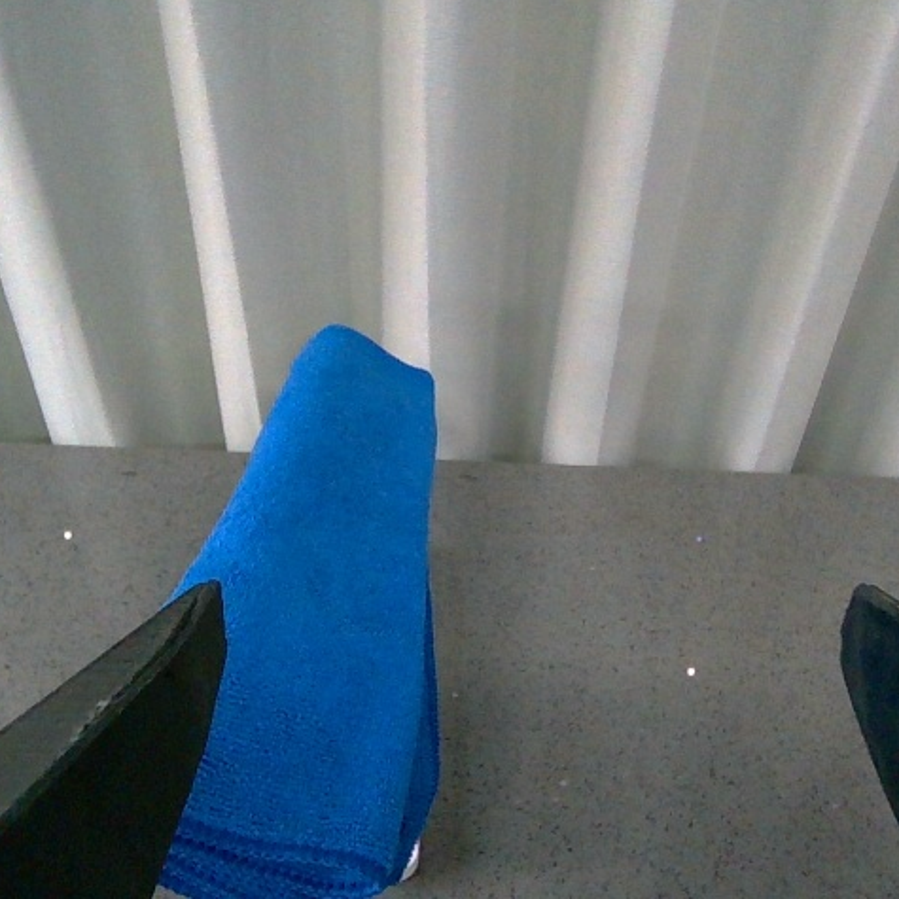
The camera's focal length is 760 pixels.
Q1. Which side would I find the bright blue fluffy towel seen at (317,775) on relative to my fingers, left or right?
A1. left

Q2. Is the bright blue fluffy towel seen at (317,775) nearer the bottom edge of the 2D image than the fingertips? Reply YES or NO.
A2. YES.

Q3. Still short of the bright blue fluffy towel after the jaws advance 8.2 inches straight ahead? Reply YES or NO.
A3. NO.

